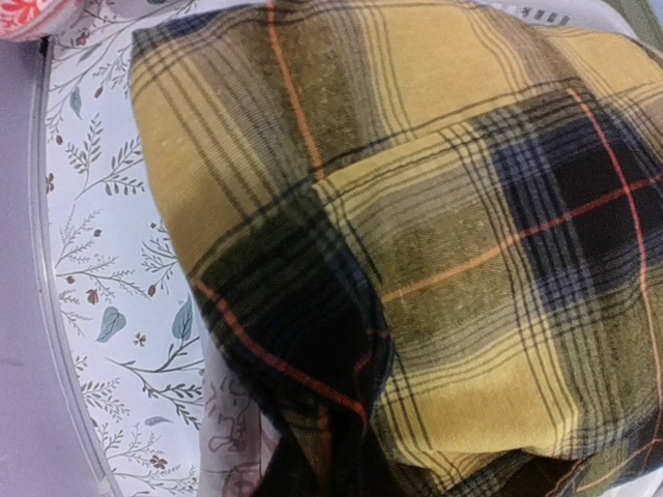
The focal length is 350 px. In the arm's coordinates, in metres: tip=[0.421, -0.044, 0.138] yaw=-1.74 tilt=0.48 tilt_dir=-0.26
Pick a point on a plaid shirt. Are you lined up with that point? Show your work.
Plaid shirt: at (408, 191)
Spot straight below the gripper: (329, 422)
Error right in the picture: about 0.020 m
Error up in the picture: about 0.065 m
Picture right, in the arm's axes = (cos(yaw), sin(yaw)) = (cos(-1.74), sin(-1.74)) = (-0.168, -0.986)
Picture up, in the arm's axes = (-sin(yaw), cos(yaw)) = (0.986, -0.168)
Move = error right * picture right + error up * picture up = 0.020 * (-0.168, -0.986) + 0.065 * (0.986, -0.168) = (0.061, -0.031) m
Goal = tip + move = (0.421, -0.044) + (0.061, -0.031) = (0.482, -0.075) m
Distance to move = sqrt(0.061^2 + (-0.031)^2) = 0.068 m
Lined up (within 0.02 m)? 0.068 >= 0.02, so no
